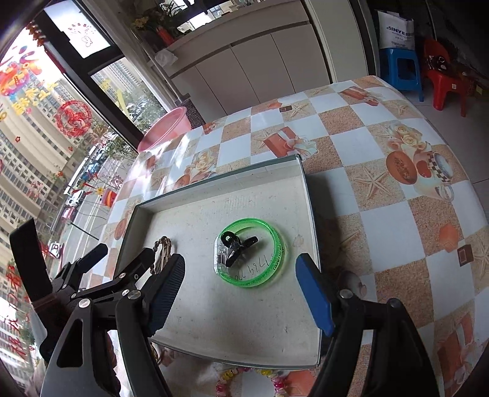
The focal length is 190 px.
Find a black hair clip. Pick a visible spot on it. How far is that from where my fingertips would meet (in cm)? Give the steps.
Where the fingertips would meet: pixel (241, 260), depth ≈ 12.9 cm
Black hair clip: pixel (229, 239), depth ≈ 19.8 cm
Ahead = object depth − fingertip depth = 19.8 − 12.9 = 6.9 cm
Right of the fingertips ≈ -1.1 cm
Down from the fingertips ≈ -0.4 cm
Total distance = √(ahead² + right² + down²) = √(6.9² + (-1.1)² + (-0.4)²) = 7.0 cm
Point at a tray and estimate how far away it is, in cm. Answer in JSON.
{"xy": [263, 325], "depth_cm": 15.1}
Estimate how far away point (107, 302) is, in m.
0.07
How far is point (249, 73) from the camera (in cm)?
107.8
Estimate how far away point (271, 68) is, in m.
1.03
